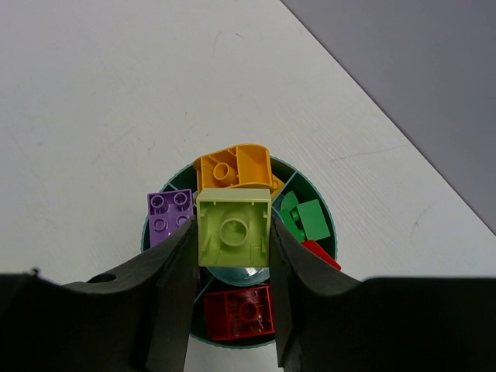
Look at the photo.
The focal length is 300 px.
The purple lego at (171, 207): left or right of the hand?
Going by the photo, left.
How far is the purple lego at (171, 207) beyond where the jaws currently end, along the gripper axis?
Still 0.047 metres.
How deep is the round teal bowl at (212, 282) relative to the fingertips, in the gripper's pointing direction?
0.006 metres from the fingertips.
State the lateral offset of the round teal bowl with respect to the gripper tips.
Close to 0.020 metres to the left.
Straight-line distance, gripper fingertips to the lime green lego at (233, 215)?
Around 0.013 metres, I'd say.
